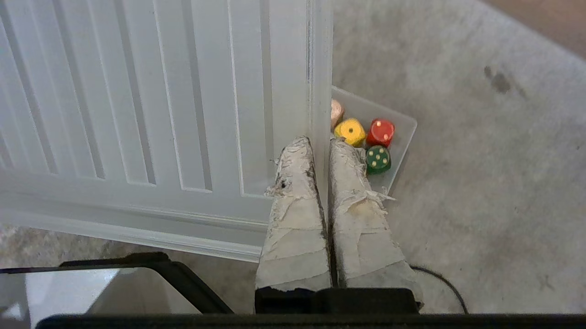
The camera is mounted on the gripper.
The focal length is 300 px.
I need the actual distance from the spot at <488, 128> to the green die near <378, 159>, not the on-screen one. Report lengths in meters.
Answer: 0.265 meters
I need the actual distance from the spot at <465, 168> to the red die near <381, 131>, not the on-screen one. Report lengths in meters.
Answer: 0.202 meters
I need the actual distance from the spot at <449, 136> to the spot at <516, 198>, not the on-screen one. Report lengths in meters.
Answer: 0.181 meters
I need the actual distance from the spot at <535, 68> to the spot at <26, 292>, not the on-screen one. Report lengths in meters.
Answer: 1.003 meters
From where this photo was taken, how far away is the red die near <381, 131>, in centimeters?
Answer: 59.6 centimeters
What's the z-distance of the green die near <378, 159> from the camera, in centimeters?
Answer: 58.6 centimeters
